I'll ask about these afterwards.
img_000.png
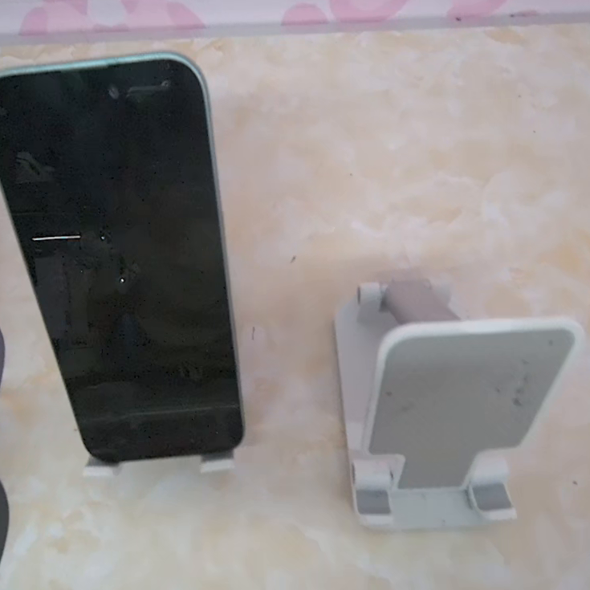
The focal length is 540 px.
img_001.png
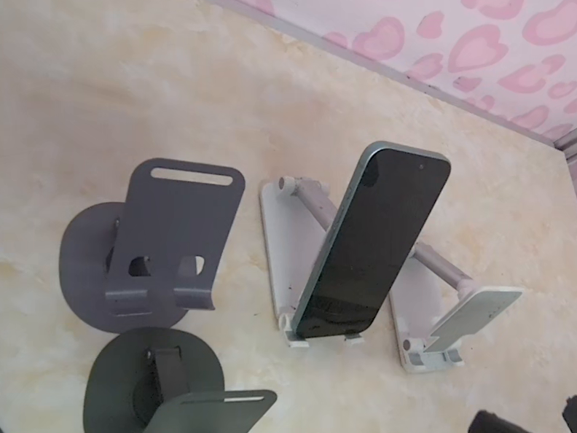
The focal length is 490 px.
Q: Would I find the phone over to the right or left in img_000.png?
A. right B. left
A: B
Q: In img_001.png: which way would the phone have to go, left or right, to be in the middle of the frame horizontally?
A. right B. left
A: B
